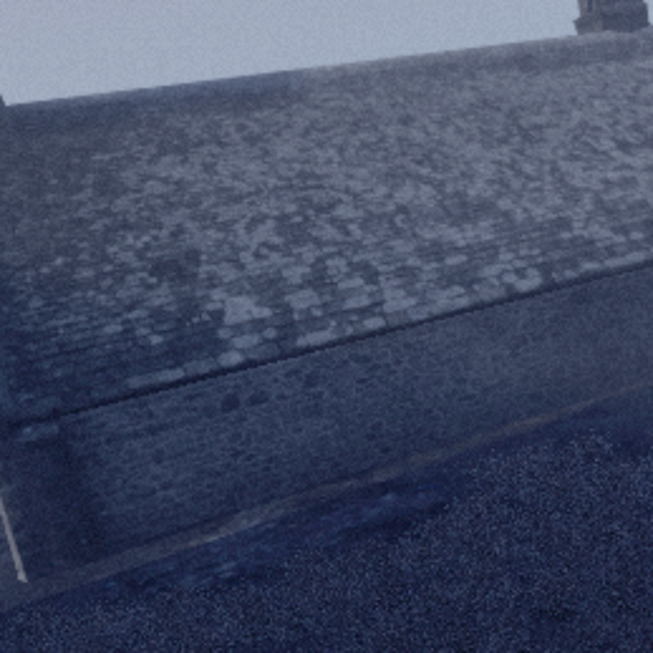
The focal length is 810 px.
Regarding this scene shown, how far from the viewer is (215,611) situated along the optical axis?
36.8 ft

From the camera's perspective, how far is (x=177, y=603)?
11.7 metres

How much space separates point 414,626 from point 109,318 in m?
9.43

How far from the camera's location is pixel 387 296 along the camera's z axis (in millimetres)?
17251

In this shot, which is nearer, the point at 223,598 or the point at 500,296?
the point at 223,598

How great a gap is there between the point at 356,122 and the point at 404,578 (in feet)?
43.9

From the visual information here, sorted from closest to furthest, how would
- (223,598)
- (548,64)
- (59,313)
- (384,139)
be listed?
(223,598)
(59,313)
(384,139)
(548,64)

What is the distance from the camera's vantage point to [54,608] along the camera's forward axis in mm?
12424

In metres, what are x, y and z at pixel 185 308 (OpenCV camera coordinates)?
(-2.78, -0.30, 16.64)

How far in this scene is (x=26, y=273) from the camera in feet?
55.7

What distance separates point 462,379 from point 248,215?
6032 millimetres

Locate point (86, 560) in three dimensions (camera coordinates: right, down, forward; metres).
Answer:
(-4.36, 4.36, 15.00)

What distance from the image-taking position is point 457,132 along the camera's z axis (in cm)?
2137

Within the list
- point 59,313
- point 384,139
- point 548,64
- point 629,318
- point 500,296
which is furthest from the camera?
point 548,64

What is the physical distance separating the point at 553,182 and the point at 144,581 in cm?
1350

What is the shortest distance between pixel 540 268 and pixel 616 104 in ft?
25.6

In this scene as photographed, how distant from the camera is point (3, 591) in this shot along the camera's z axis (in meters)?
14.5

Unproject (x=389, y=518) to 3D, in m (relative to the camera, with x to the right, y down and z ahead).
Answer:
(1.14, 3.41, 13.97)

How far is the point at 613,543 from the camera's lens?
10561 mm

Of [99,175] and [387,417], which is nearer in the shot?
[387,417]

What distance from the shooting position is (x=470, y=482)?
1481 cm

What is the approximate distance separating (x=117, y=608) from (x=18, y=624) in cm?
160

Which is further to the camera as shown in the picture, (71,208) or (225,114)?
(225,114)
